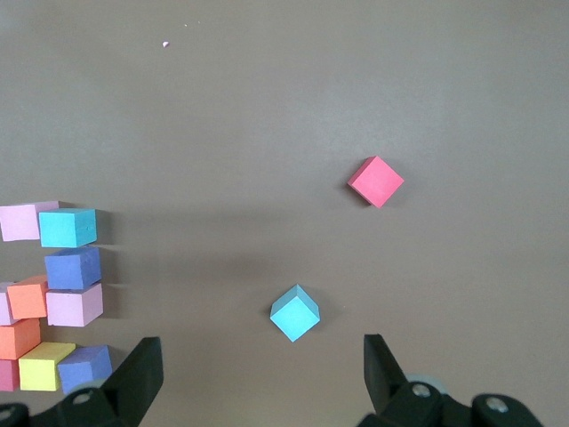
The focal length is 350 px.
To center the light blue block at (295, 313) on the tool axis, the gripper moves 3 cm to the right and 15 cm down.
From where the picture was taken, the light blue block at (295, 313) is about 57 cm away.
